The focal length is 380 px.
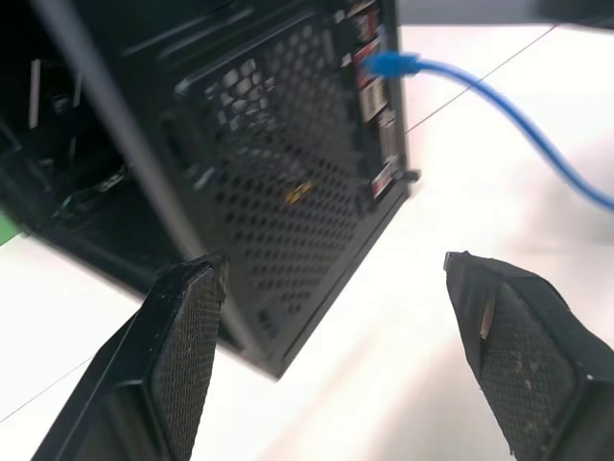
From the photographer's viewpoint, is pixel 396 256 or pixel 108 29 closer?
pixel 108 29

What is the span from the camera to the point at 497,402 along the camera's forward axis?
0.253 ft

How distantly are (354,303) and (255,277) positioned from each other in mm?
98

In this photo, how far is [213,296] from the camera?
0.300 ft

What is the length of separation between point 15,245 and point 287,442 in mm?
399

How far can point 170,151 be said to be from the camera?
12.7 centimetres

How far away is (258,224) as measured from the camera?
0.559ft

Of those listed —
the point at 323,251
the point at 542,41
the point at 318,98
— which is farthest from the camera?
the point at 542,41

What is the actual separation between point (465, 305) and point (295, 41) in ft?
0.434

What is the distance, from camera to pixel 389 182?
0.282m

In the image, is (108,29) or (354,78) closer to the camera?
(108,29)

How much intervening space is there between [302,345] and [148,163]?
15.2 cm

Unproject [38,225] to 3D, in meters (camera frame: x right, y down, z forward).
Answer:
(-0.278, -0.008, 0.388)

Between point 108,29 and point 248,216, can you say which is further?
point 248,216

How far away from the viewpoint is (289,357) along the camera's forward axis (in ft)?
0.733

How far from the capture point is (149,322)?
0.220 feet

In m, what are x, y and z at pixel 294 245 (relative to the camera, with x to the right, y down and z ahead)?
(-0.007, 0.007, 0.197)

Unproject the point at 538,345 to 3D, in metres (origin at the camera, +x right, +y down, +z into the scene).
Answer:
(0.039, 0.019, 0.064)

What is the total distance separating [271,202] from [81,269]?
272 mm

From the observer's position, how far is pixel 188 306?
2.88 inches

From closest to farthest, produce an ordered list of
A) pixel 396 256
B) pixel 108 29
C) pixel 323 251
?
pixel 108 29
pixel 323 251
pixel 396 256

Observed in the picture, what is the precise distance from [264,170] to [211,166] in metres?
0.030

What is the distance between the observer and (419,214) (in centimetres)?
30.5
